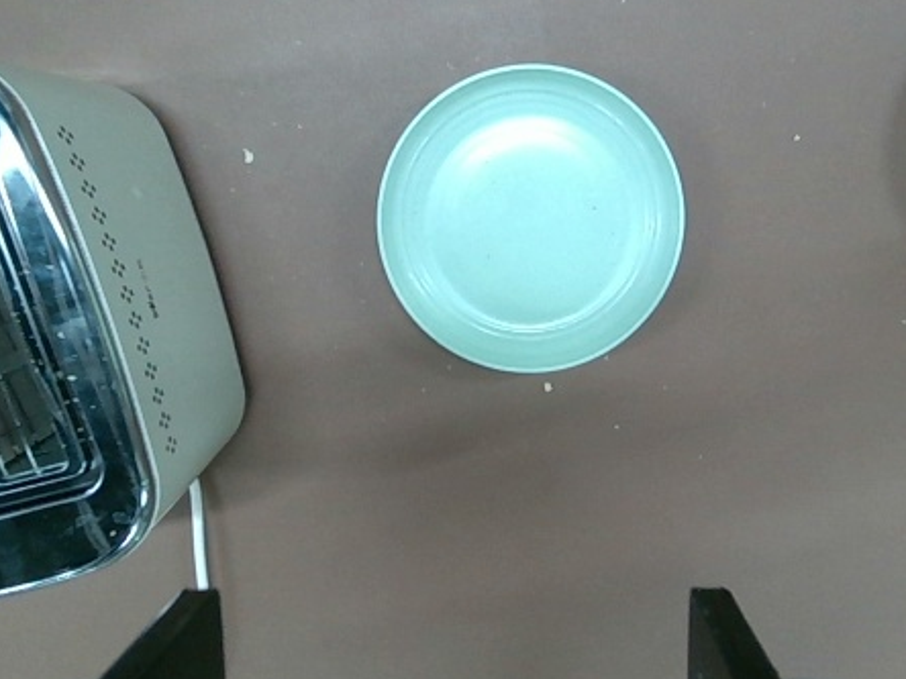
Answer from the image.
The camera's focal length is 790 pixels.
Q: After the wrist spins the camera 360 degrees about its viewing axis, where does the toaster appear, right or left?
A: Left.
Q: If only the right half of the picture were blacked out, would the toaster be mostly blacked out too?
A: No.
